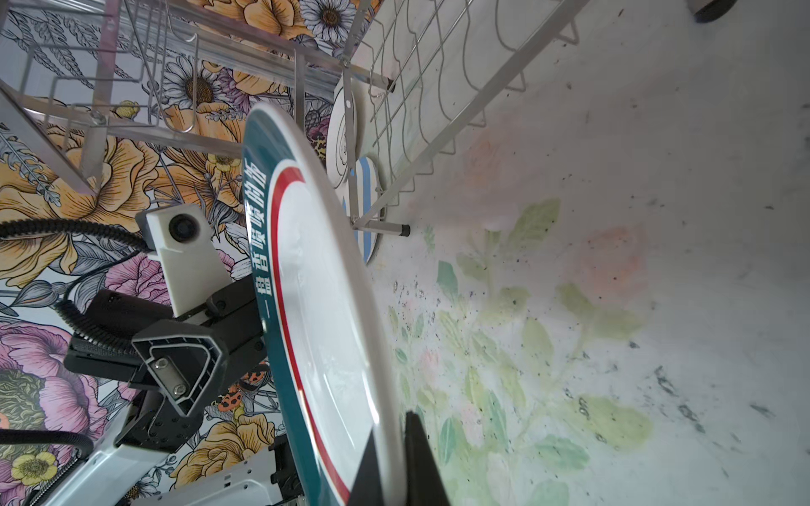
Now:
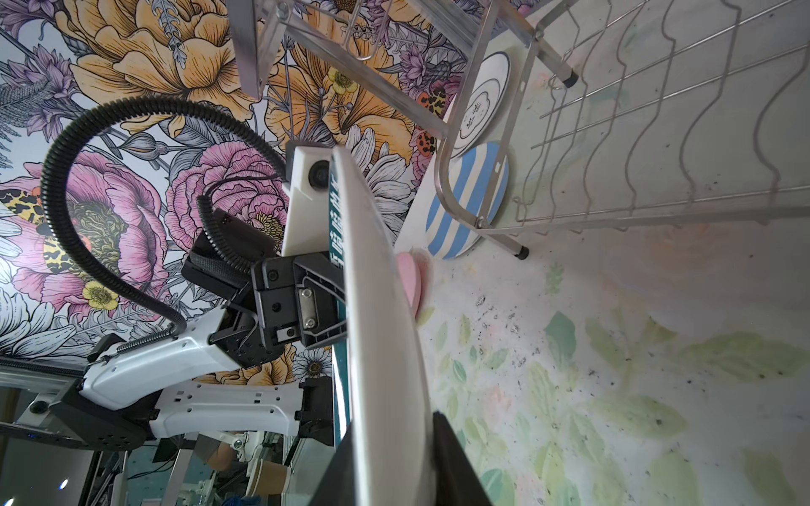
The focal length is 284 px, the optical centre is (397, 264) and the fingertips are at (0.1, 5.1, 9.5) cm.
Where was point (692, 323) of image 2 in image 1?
[506, 218]
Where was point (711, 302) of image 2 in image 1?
[509, 197]
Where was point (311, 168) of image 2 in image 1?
[170, 225]
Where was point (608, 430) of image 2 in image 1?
[493, 330]
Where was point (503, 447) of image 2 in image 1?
[444, 396]
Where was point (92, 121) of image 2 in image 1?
out of view
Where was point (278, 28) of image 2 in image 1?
[95, 131]
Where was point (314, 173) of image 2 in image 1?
[175, 228]
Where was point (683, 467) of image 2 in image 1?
[536, 325]
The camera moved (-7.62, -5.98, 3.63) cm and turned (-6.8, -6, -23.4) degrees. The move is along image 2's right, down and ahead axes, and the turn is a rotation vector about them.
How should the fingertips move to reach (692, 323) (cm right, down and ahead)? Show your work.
Match in image 1: (506, 218)
Lens distortion: small
Corrected for the turn = (506, 218) rotated by (6.8, 6, 23.4) degrees = (560, 238)
Parallax in x = 560 − 692 = -132 px
Pixels from centre = 560 − 397 = 163 px
Depth = (focal length × move right − pixels from centre × move ahead) ÷ parallax = (284 × (-7.62) − 163 × 3.63) ÷ (-132) = (-2164.08 − 591.69) ÷ (-132) = -2755.77 ÷ (-132) = 20.9 cm
Right of the camera ≈ 21.8 cm
Down from the camera ≈ 4.0 cm
Offset = (right, down, depth) − fingertips = (21.8, 4.0, 20.9) − (0.1, 5.1, 9.5) = (21.7, -1.1, 11.4) cm
Between the fingers? no
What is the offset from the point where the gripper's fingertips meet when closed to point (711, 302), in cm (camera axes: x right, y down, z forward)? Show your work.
Match in image 1: (509, 197)
Lens distortion: small
Corrected for the turn = (509, 197) rotated by (6.8, 6, 23.4) degrees = (574, 218)
Parallax in x = 574 − 711 = -137 px
Pixels from centre = 574 − 397 = 177 px
Depth = (focal length × move right − pixels from centre × move ahead) ÷ parallax = (284 × (-7.62) − 177 × 3.63) ÷ (-137) = (-2164.08 − 642.51) ÷ (-137) = -2806.59 ÷ (-137) = 20.5 cm
Right of the camera ≈ 22.8 cm
Down from the camera ≈ 2.5 cm
Offset = (right, down, depth) − fingertips = (22.8, 2.5, 20.5) − (0.1, 5.1, 9.5) = (22.7, -2.6, 11.0) cm
Between the fingers? no
